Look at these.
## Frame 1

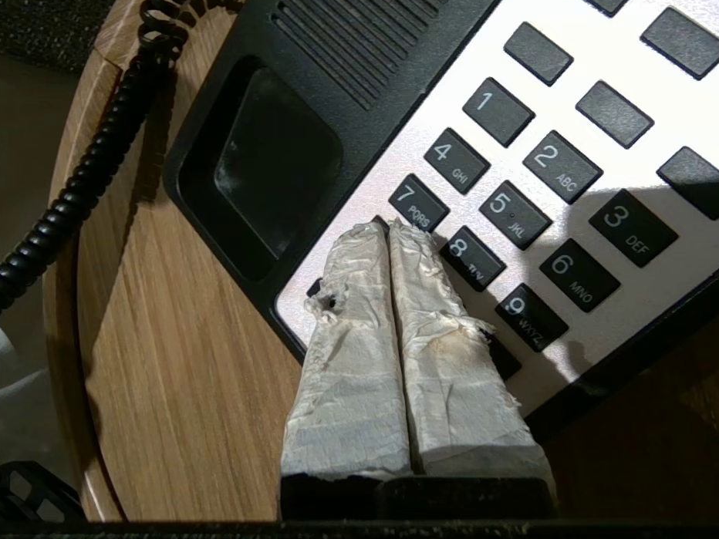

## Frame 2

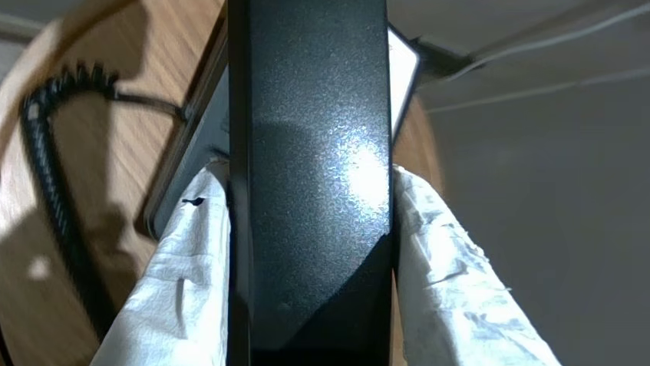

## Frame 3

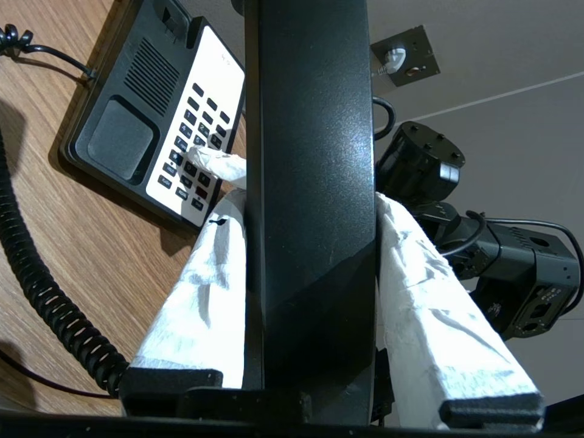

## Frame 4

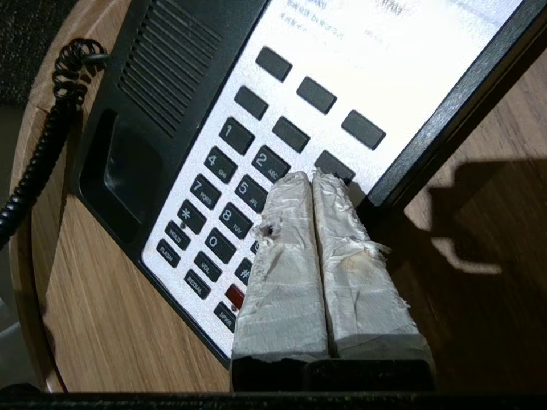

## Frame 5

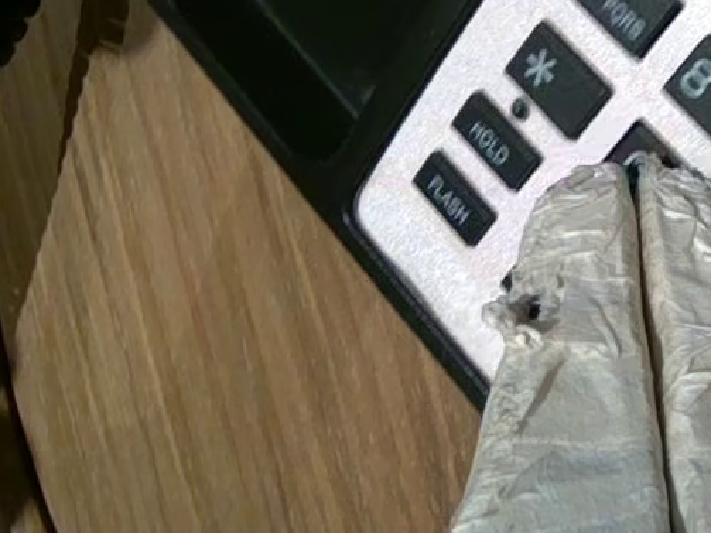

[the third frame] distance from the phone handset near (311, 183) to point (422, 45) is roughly 703 millimetres
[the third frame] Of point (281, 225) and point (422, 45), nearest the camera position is point (281, 225).
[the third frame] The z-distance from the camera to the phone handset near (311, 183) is 99 millimetres.
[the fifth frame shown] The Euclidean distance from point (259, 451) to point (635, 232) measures 132 millimetres.
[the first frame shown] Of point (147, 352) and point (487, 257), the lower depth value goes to point (487, 257).
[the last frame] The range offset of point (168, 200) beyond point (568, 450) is 146 millimetres.
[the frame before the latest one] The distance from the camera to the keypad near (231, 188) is 160 millimetres.
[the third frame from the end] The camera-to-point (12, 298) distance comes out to 256 millimetres.
